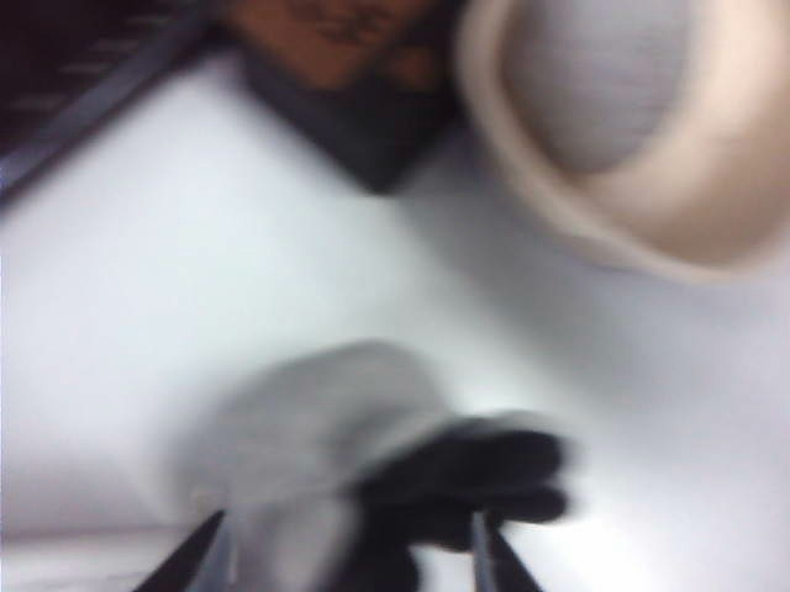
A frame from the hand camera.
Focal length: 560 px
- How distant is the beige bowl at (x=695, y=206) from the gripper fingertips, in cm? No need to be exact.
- 17 centimeters.
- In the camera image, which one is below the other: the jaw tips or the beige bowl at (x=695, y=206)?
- The jaw tips.
